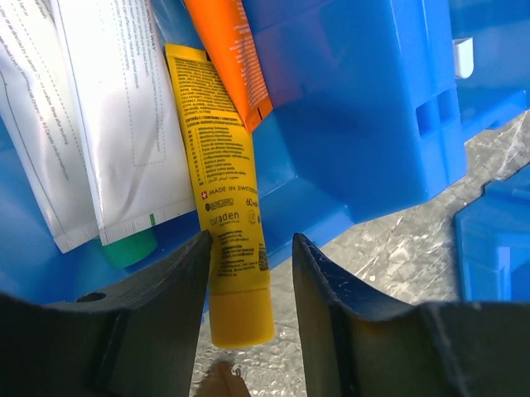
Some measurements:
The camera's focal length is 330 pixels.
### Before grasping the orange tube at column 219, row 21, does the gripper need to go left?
yes

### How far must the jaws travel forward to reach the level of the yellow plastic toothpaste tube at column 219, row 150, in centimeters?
3.1cm

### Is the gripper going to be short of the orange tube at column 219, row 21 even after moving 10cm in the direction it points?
no

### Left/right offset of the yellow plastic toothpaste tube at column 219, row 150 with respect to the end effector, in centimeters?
left 1.5cm

